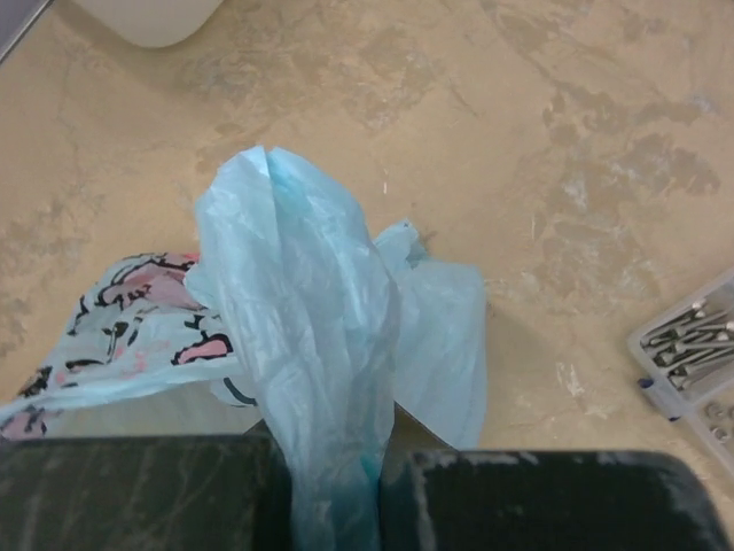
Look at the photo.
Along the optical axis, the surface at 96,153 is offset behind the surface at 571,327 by 11.9 centimetres.
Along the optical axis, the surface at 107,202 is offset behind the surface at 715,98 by 10.0 centimetres.
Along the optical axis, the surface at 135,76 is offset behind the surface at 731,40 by 11.3 centimetres.
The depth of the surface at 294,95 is 42.5 centimetres.
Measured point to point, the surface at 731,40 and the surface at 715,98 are 4.4 centimetres apart.
